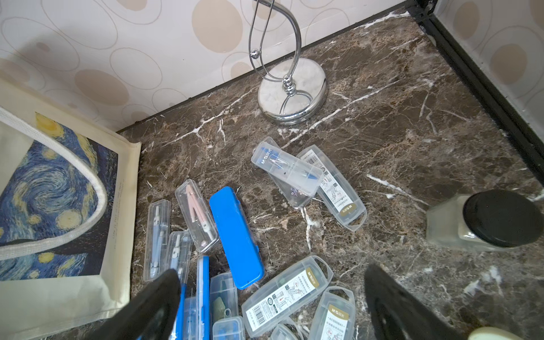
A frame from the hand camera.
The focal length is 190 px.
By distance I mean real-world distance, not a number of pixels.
Can you estimate how far the spot at pixel x=315, y=307 is from the spot at pixel x=176, y=135? Tell me briefly.
Answer:
About 44.6 cm, straight-line.
What is the depth value of the spot at pixel x=176, y=135? Tell me briefly.
Answer:
About 47.4 cm.
For this image, is the spot at pixel x=275, y=163 less than 20 cm away from the camera?
Answer:
no
Distance of the spot at pixel x=333, y=325 from the lens? Tell me briefly.
Answer:
23.4 cm, roughly.
